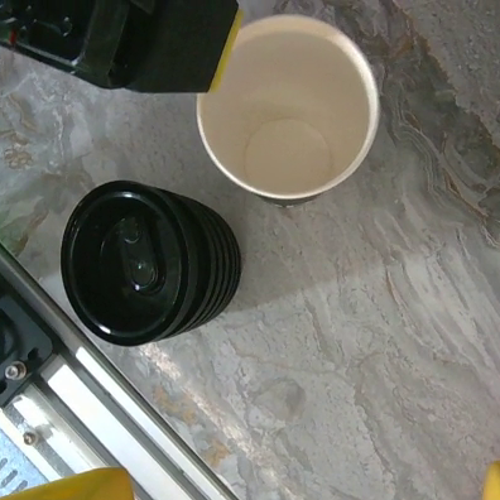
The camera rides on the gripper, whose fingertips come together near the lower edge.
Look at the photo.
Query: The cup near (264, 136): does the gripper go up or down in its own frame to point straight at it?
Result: up
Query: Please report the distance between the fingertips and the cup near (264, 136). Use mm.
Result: 296
